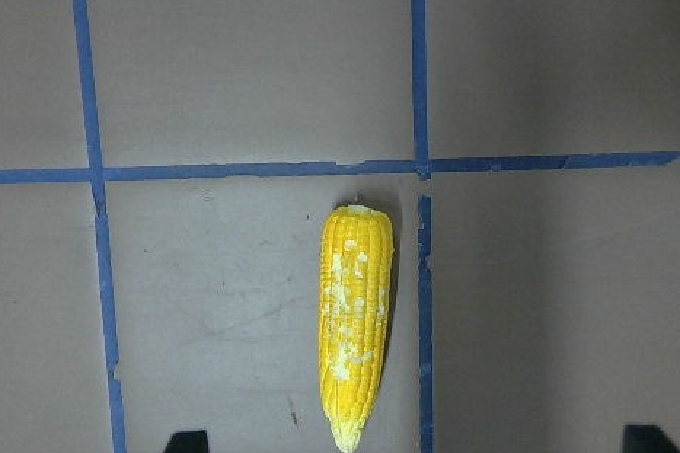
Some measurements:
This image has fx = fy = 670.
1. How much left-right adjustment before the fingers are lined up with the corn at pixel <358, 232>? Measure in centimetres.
left: 1.2 centimeters
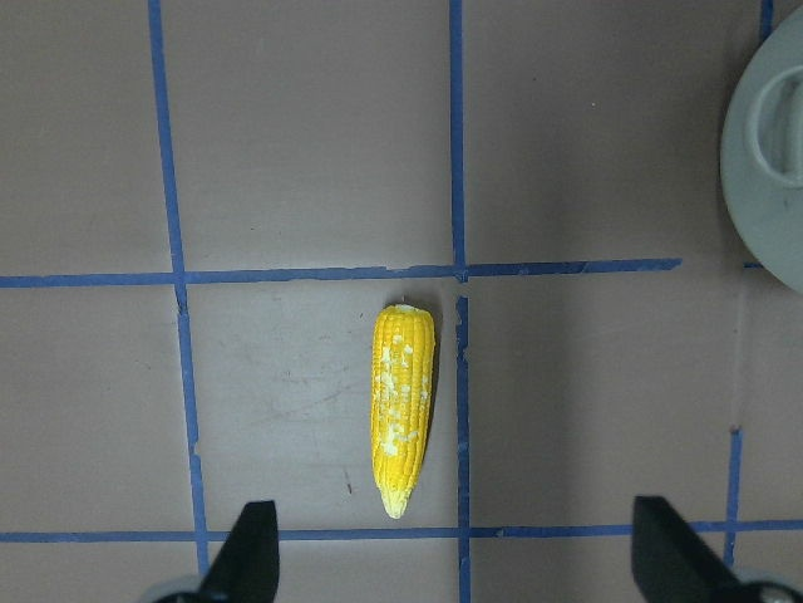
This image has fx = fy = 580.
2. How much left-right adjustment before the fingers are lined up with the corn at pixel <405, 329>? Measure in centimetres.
left: 1.2 centimeters
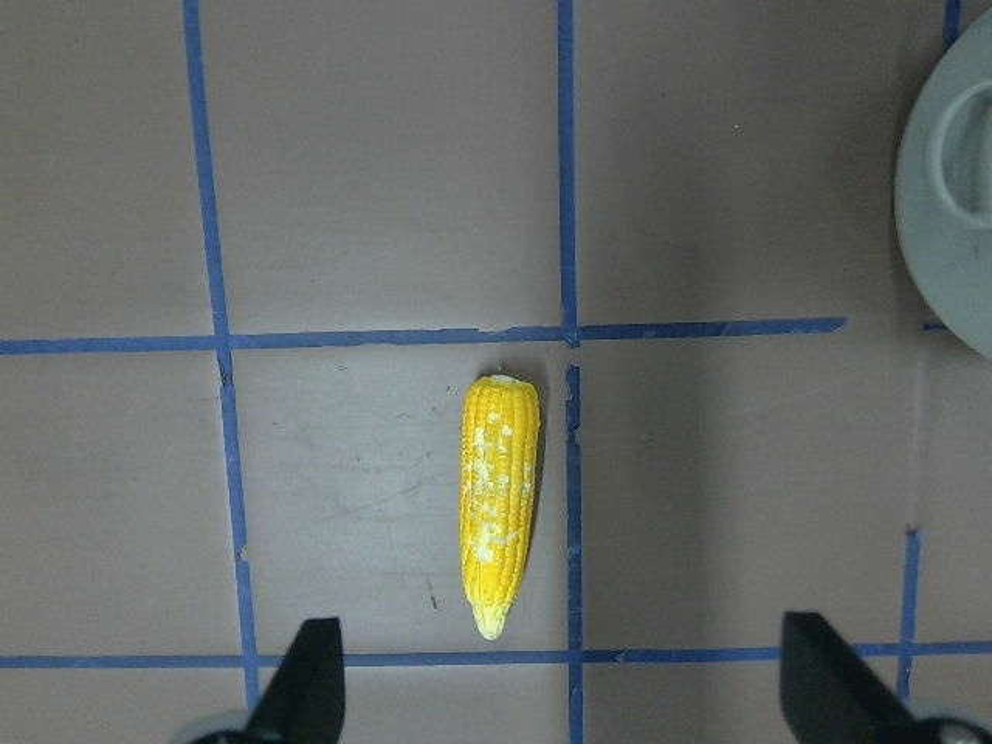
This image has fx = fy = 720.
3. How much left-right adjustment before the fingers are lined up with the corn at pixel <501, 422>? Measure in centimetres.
left: 1.2 centimeters
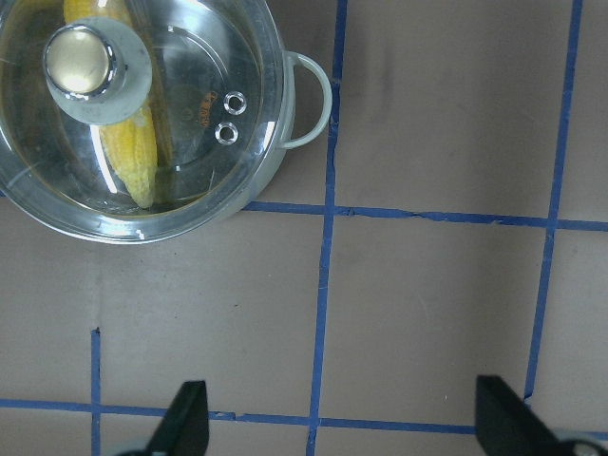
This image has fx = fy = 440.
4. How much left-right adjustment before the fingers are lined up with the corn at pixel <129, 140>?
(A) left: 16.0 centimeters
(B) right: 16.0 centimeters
A
